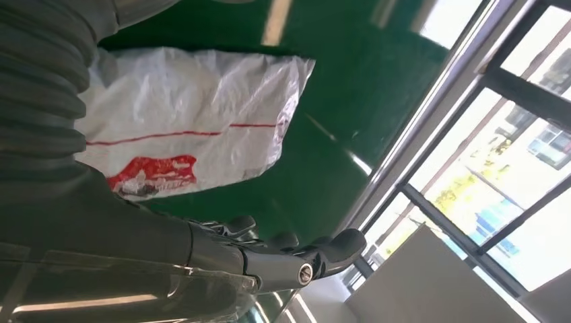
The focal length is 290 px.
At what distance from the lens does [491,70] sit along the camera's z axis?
2.117 m

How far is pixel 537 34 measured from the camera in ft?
6.262

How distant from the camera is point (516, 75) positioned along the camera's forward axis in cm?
201.3

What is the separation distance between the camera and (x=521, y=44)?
6.477ft

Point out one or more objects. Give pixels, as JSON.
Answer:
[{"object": "package", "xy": [188, 121]}]

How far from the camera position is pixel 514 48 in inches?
78.46

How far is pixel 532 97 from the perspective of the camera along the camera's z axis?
195.4 centimetres
